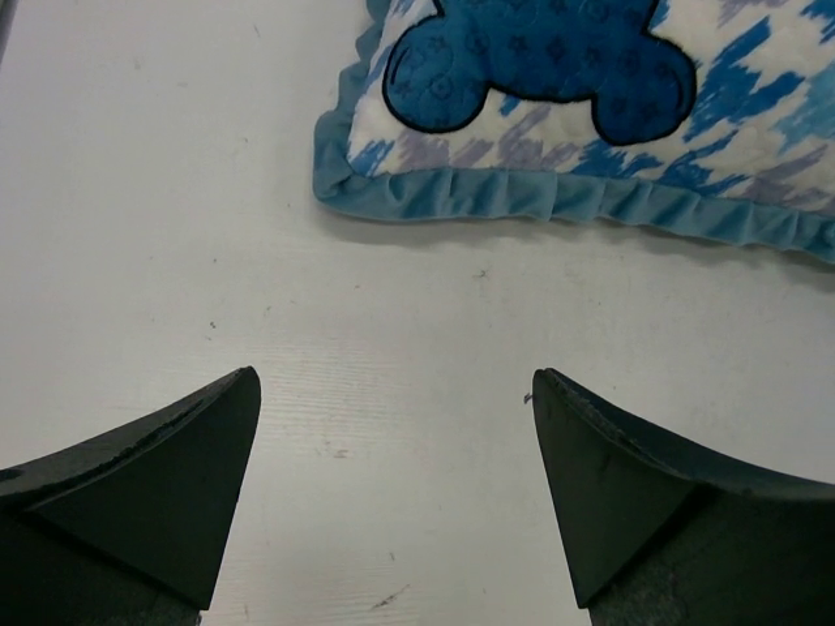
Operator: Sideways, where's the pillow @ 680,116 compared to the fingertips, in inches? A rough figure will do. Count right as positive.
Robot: 8
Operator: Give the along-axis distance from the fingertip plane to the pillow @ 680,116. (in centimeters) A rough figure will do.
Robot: 27
